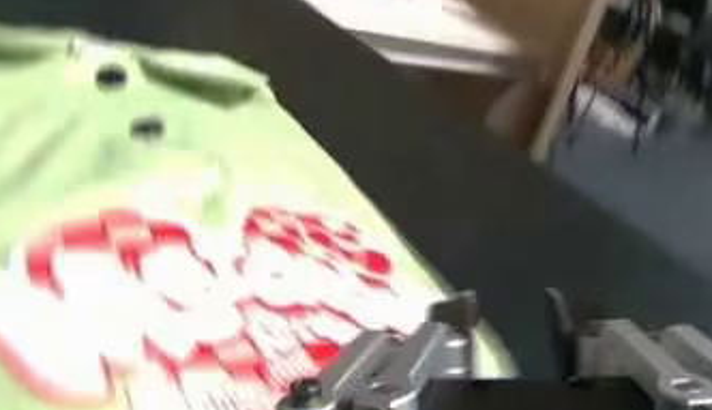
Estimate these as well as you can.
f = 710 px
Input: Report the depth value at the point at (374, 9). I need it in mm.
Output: I'd estimate 953 millimeters.
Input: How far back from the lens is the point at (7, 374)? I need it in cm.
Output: Roughly 19.5 centimeters from the viewpoint.
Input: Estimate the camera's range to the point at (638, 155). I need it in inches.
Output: I'd say 162.5 inches.
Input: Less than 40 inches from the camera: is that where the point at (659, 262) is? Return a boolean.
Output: true
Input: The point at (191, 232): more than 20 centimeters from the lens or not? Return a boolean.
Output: true
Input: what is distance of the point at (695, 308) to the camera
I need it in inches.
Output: 16.4 inches from the camera.
